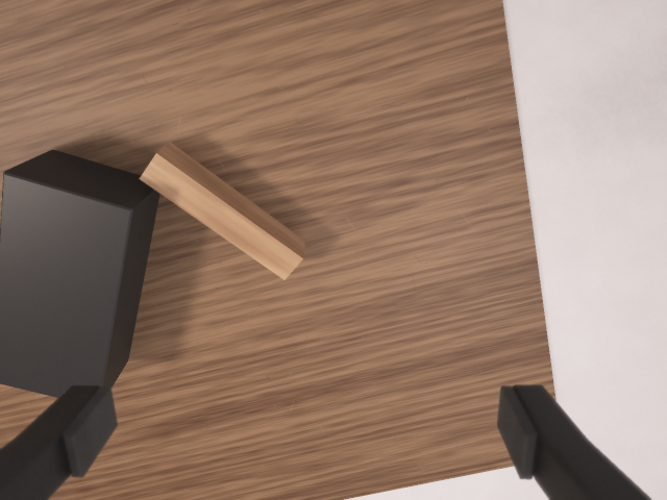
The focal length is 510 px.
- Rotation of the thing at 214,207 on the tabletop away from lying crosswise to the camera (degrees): 39
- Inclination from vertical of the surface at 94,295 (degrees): 90
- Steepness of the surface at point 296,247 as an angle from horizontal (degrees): 89
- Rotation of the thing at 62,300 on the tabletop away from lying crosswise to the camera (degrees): 72
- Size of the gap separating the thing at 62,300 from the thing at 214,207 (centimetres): 0.4
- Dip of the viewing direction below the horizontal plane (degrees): 66
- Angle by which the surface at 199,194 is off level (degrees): 0
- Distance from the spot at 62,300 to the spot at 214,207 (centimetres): 8.3
